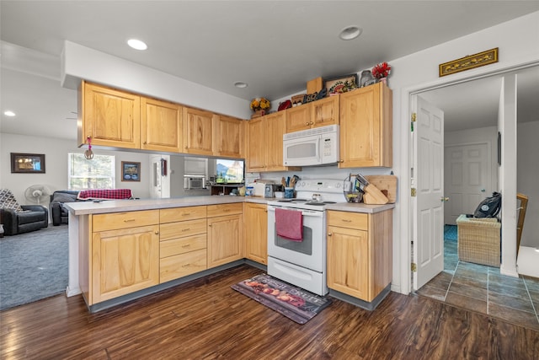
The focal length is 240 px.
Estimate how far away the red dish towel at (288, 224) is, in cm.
253.6
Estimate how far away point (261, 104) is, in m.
3.643
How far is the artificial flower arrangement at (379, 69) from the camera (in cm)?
246.5
